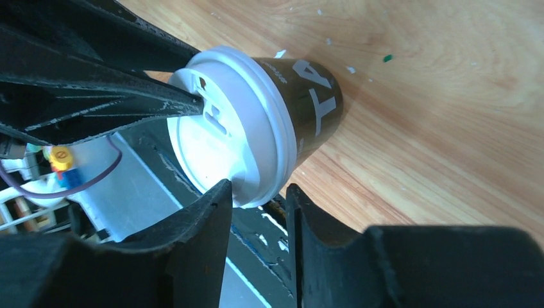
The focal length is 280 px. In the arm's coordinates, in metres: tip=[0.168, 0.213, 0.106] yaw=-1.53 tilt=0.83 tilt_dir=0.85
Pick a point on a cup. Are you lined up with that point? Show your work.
Cup: at (269, 119)
Where the gripper would land if lowered straight down: (258, 185)
Error right in the picture: about 0.016 m
Error up in the picture: about 0.040 m
Picture right, in the arm's axes = (cos(yaw), sin(yaw)) = (cos(-1.53), sin(-1.53)) = (0.041, -0.999)
Picture up, in the arm's axes = (-sin(yaw), cos(yaw)) = (0.999, 0.041)
Move = error right * picture right + error up * picture up = 0.016 * (0.041, -0.999) + 0.040 * (0.999, 0.041) = (0.041, -0.014) m
New position = tip + move = (0.168, 0.213) + (0.041, -0.014) = (0.209, 0.199) m
Distance to move = sqrt(0.041^2 + (-0.014)^2) = 0.043 m
Lined up (within 0.02 m)? 0.043 >= 0.02, so no
